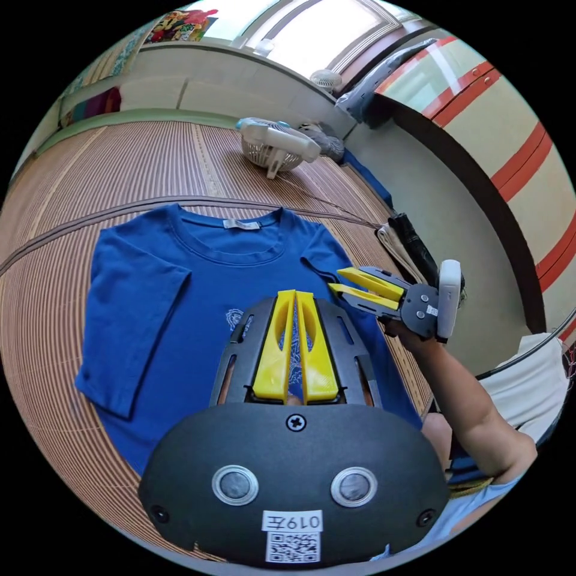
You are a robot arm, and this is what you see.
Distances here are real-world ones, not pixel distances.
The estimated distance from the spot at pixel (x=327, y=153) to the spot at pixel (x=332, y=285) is 63.2 inches.
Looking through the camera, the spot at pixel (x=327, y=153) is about 48.9 inches away.
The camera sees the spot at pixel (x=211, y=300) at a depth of 8.6 inches.
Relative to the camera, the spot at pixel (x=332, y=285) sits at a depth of 13.2 inches.
